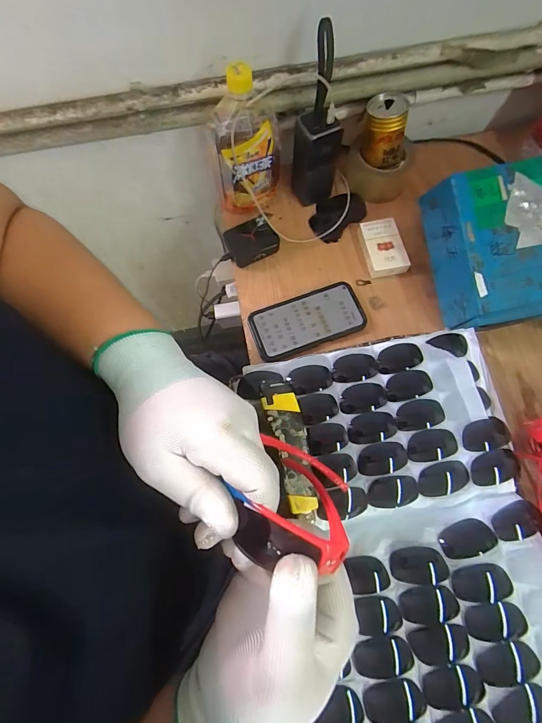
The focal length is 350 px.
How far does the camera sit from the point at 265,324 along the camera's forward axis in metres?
0.516

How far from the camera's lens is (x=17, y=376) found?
292mm

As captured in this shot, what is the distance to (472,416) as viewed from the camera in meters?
0.401

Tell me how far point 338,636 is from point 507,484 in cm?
28.0

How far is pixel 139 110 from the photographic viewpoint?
47.9 cm

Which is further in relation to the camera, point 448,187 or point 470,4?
point 470,4

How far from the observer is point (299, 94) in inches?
19.97

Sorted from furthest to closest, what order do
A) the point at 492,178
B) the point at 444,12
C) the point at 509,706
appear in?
the point at 444,12
the point at 492,178
the point at 509,706

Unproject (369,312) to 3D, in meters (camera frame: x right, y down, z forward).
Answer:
(0.149, -0.074, 0.533)

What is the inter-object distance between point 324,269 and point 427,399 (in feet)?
0.858

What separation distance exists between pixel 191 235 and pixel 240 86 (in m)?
0.394

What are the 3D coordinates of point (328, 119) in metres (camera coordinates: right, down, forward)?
(0.077, -0.326, 0.475)

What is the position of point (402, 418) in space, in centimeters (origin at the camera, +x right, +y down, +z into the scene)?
(15.8, 6.8, 42.8)

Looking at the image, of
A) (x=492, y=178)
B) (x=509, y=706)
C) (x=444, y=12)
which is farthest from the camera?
(x=444, y=12)

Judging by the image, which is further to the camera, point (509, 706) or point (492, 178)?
point (492, 178)

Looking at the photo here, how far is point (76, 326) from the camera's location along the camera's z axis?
25.4 centimetres

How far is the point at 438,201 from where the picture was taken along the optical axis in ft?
1.531

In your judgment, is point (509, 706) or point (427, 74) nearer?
point (509, 706)

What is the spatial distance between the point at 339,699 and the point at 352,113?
29.62 inches

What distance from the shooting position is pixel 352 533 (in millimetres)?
391

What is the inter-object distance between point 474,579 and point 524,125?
2.550 feet

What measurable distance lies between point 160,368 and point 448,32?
65.9 centimetres

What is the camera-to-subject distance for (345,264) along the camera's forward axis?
558 millimetres
